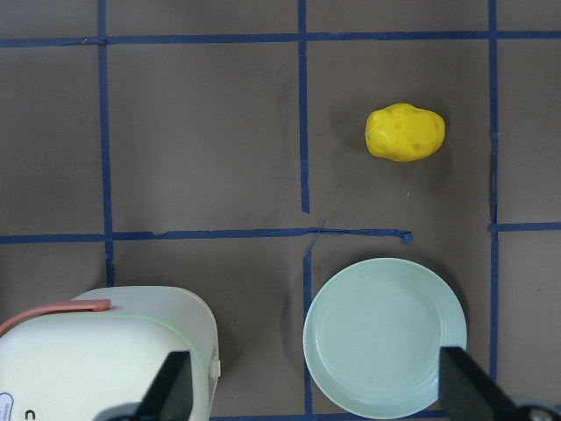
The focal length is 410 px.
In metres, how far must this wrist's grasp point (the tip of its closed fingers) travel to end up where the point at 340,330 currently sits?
0.358

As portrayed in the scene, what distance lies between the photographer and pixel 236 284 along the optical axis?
50.7cm

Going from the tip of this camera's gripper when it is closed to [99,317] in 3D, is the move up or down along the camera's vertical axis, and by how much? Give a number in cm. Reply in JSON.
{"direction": "down", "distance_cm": 3.4}

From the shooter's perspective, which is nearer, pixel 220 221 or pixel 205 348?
pixel 205 348

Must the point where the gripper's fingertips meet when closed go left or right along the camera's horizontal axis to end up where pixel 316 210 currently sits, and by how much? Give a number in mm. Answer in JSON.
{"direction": "right", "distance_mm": 28}

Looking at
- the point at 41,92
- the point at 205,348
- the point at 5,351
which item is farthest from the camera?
the point at 41,92

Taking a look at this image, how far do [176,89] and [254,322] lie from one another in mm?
303

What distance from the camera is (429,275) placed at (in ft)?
1.606

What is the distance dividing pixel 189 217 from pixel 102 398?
0.227m

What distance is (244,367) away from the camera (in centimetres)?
51.3

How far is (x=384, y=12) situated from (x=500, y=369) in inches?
18.63

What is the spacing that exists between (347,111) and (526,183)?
0.243 metres

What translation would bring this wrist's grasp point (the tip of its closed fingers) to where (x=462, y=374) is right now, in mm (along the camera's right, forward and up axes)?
(45, -32, 8)

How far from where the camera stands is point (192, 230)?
0.502 meters

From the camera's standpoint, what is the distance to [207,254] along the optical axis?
0.504m

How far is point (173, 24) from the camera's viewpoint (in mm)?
488

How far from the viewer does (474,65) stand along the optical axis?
0.498 metres

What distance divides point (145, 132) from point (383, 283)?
34.6 cm

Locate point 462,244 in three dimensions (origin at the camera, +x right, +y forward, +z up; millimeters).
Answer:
(222, 510, -46)

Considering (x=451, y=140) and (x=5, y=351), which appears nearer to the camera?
(x=5, y=351)

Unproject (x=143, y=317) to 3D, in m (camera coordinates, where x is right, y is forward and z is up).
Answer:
(-0.123, 0.350, -0.095)

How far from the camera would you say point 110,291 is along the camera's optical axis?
449mm

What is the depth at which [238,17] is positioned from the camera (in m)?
0.489

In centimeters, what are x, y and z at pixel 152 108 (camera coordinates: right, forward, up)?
(-16.2, 49.3, 12.1)

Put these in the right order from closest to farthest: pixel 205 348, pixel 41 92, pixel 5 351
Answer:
pixel 5 351
pixel 205 348
pixel 41 92

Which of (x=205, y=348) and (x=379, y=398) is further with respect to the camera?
(x=379, y=398)

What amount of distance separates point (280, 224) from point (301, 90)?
167 millimetres
